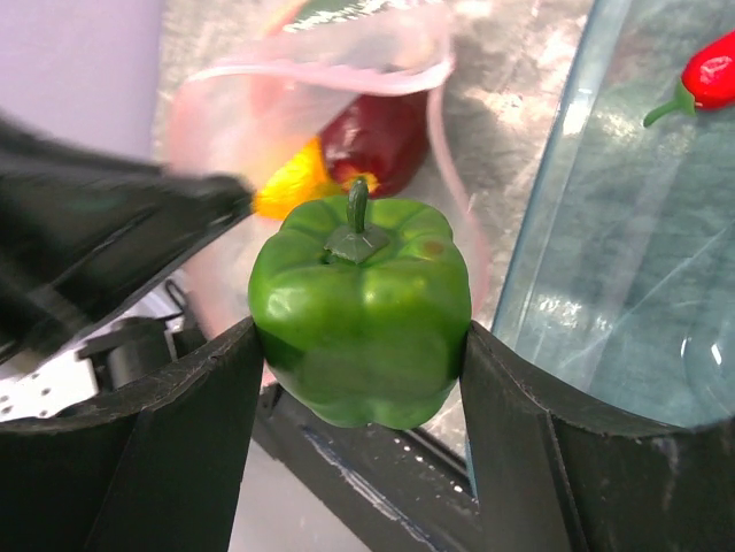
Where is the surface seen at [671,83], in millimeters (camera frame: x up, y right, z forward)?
(102, 159, 240)

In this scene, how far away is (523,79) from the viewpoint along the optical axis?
29.1 cm

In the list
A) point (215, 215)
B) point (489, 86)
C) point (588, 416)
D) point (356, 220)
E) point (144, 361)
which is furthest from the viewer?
point (144, 361)

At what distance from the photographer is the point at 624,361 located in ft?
0.875

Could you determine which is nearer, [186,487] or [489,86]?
[186,487]

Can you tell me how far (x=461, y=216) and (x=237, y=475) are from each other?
251mm

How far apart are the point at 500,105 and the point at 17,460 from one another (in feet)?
1.022

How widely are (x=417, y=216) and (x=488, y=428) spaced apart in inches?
2.77

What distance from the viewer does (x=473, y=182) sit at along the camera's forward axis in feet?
1.049

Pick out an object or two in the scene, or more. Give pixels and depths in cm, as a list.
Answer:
- green pepper [357,312]: 12.1 cm

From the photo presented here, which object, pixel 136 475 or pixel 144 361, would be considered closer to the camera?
pixel 136 475

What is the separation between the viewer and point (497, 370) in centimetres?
9.8

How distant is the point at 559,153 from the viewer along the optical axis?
0.280m

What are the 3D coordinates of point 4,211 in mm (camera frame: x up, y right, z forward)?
(21, -127, 153)

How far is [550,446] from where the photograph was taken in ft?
0.218

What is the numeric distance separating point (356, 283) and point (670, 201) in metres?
0.211

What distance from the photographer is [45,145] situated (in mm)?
166

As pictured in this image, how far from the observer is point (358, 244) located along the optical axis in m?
0.133
